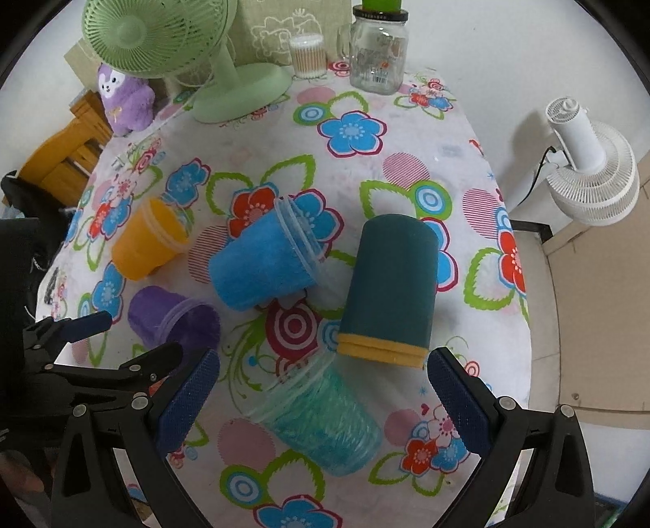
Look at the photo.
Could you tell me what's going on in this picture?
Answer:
Two black robotic grippers reach over a table with a flowery cloth, where several colourful cups lie on their sides near a green fan, a glass jar and a purple plush toy.
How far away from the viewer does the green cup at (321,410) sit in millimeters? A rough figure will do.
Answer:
Around 134 millimetres
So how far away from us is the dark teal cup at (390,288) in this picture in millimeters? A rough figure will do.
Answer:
Around 162 millimetres
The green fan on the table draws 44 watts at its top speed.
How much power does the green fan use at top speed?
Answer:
44 watts
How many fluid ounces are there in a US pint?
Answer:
There are 16 US fluid ounces in a US pint.
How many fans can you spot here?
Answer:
Two
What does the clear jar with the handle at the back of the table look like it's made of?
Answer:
Glass
